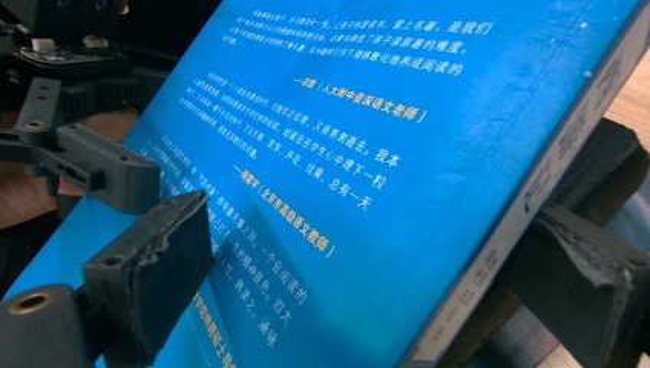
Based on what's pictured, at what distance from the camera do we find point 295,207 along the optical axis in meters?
0.082

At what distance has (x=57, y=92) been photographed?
0.495 feet

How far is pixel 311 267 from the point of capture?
73 mm

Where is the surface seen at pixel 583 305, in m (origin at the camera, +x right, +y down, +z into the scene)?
(0.049, 0.023, 0.062)

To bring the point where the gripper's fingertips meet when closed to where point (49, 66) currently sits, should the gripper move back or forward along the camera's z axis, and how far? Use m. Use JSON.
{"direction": "forward", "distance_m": 0.051}

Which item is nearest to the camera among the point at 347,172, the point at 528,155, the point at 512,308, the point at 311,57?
the point at 528,155

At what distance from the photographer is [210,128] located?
0.126 meters

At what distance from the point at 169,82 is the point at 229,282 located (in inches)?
5.73

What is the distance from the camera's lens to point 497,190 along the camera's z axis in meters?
0.056

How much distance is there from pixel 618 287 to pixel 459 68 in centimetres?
4.9

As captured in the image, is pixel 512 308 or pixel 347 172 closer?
pixel 347 172

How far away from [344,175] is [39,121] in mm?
134

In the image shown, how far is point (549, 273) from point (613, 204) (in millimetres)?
83

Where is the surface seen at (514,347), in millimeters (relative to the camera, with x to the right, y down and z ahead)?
(74, 64, 129)

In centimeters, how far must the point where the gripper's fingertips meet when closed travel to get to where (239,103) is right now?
5.3

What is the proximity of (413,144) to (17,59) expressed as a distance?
194 millimetres

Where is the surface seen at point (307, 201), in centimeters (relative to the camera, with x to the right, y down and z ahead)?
(-0.4, 0.4, 8.1)

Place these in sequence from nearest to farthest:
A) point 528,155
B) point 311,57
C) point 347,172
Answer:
1. point 528,155
2. point 347,172
3. point 311,57

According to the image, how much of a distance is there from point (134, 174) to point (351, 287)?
0.096 m

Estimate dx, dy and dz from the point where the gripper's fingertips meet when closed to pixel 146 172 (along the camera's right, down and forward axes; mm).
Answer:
(-75, -11, 11)

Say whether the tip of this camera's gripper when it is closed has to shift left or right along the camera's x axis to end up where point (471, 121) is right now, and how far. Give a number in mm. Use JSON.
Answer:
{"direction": "right", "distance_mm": 20}

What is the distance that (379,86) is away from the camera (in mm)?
82

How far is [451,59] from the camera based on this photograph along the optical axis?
0.073 meters

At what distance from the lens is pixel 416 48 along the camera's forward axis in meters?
0.080

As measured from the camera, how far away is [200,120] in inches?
5.41

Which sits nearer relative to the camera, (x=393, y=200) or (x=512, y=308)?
(x=393, y=200)

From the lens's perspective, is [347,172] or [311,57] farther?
[311,57]
